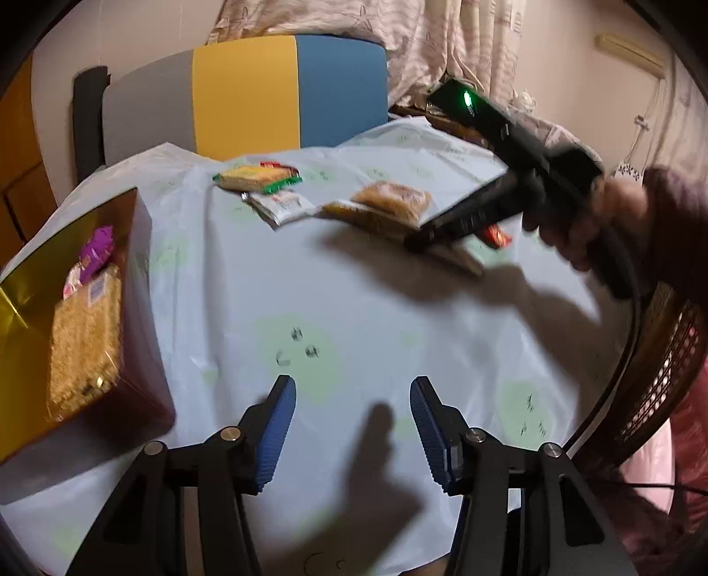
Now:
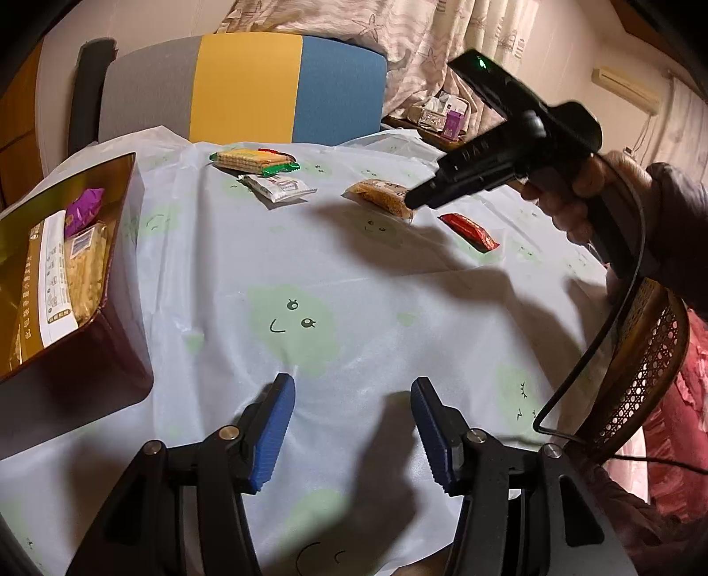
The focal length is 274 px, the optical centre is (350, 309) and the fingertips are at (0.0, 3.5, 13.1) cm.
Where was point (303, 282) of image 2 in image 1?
[308, 308]
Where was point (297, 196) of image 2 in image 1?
[300, 214]
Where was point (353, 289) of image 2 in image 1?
[356, 311]
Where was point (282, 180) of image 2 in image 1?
[285, 197]
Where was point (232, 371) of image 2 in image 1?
[243, 401]
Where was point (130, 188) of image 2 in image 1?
[134, 233]
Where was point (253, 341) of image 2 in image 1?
[261, 373]
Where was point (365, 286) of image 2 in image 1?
[369, 308]
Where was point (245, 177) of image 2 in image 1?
[249, 197]
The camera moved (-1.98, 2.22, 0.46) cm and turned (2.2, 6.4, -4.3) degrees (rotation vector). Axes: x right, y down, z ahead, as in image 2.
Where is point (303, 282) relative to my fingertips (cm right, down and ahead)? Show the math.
In image 1: (308, 308)
Lens distortion: small
Corrected for the turn = (308, 308) rotated by (-2.2, -6.4, 4.3) degrees = (276, 314)
Disparity in y = 314 - 282 = 32 px
Pixels from centre = 314 - 309 = 5 px
Depth = (focal length * move down - pixels from centre * move ahead) / disparity = (274 * 2.22 - 5 * 0.46) / 32 = (608.28 - 2.3) / 32 = 605.98 / 32 = 18.9 cm
Right of the camera = (x - centre x) * depth / focal length = (303 - 350) * 18.9 / 274 = -3.2 cm
Down from the camera = (y - centre y) * depth / focal length = (282 - 309) * 18.9 / 274 = -1.9 cm
From the fingertips = (right, down, depth) - fingertips = (-3.2, -1.9, 18.9) - (0.0, 3.5, 13.1) = (-3.2, -5.4, 5.8) cm
Between the fingers? no
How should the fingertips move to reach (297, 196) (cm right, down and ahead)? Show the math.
In image 1: (300, 214)
Lens distortion: too large to triangulate
Depth ~ 25.4 cm
Right of the camera ~ -5.4 cm
Down from the camera ~ -11.3 cm
From the fingertips = (right, down, depth) - fingertips = (-5.4, -11.3, 25.4) - (0.0, 3.5, 13.1) = (-5.4, -14.8, 12.3) cm
Between the fingers? no
